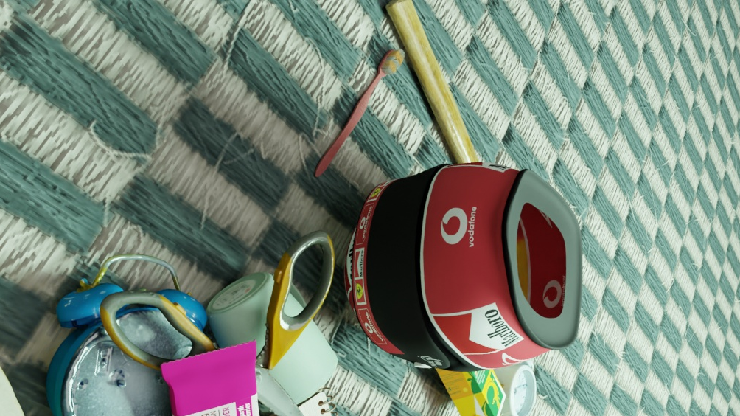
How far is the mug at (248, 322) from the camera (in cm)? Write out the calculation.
Edge pixels: (217, 292), (332, 377)
True size: about 12.9 cm
Size in the image = sqrt((332 - 217)^2 + (377 - 292)^2) = 143 px
Focal length: about 680 px
Distance = focal length * true size / size in the image = 680 * 12.9 / 143 = 61.3 cm
